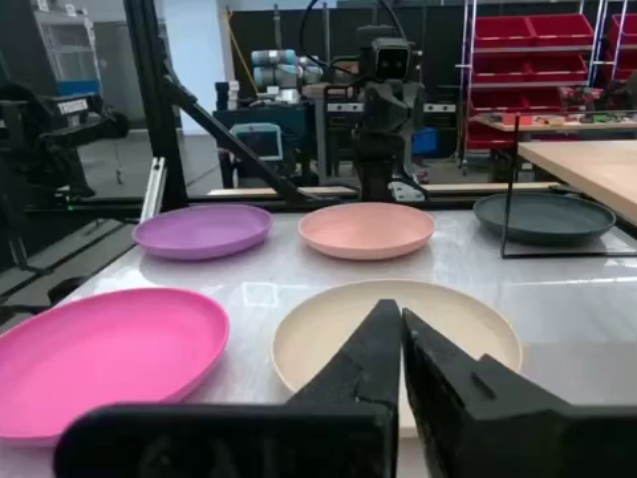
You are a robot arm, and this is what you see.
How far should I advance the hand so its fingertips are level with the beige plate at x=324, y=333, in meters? about 0.250 meters
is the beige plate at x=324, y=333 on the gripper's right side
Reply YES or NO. NO
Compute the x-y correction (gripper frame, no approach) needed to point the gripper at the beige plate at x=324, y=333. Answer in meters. 0.036 meters to the left; 0.167 meters down
